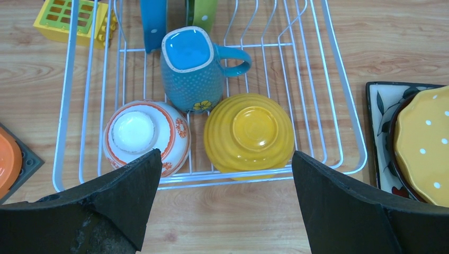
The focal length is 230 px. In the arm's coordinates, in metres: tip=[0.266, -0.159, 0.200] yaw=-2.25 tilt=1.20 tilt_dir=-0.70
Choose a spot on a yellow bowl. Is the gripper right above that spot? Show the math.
Yellow bowl: pixel (421, 133)
Spot straight below the gripper: (220, 177)
Offset right in the picture ≈ 0.288 m
Offset up in the picture ≈ 0.065 m
Picture right, in the arm's axes = (cos(yaw), sin(yaw)) = (cos(-2.25), sin(-2.25)) = (-0.628, -0.778)
Picture up, in the arm's axes = (-sin(yaw), cos(yaw)) = (0.778, -0.628)
Move = offset right × picture right + offset up × picture up = 0.288 × (-0.628, -0.778) + 0.065 × (0.778, -0.628) = (-0.130, -0.265) m
Goal = tip + move = (0.266, -0.159) + (-0.130, -0.265) = (0.136, -0.424) m
Length of the move = √((-0.130)² + (-0.265)²) = 0.295 m
Lined up (within 0.02 m)? 0.295 ≥ 0.02, so no
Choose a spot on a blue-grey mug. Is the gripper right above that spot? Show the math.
Blue-grey mug: pixel (195, 75)
Spot straight below the gripper: (220, 177)
Offset right in the picture ≈ -0.029 m
Offset up in the picture ≈ 0.093 m
Picture right, in the arm's axes = (cos(yaw), sin(yaw)) = (cos(-2.25), sin(-2.25)) = (-0.628, -0.778)
Picture up, in the arm's axes = (-sin(yaw), cos(yaw)) = (0.778, -0.628)
Move = offset right × picture right + offset up × picture up = -0.029 × (-0.628, -0.778) + 0.093 × (0.778, -0.628) = (0.091, -0.036) m
Goal = tip + move = (0.266, -0.159) + (0.091, -0.036) = (0.357, -0.195) m
Length of the move = √(0.091² + (-0.036)²) = 0.098 m
Lined up (within 0.02 m)? 0.098 ≥ 0.02, so no
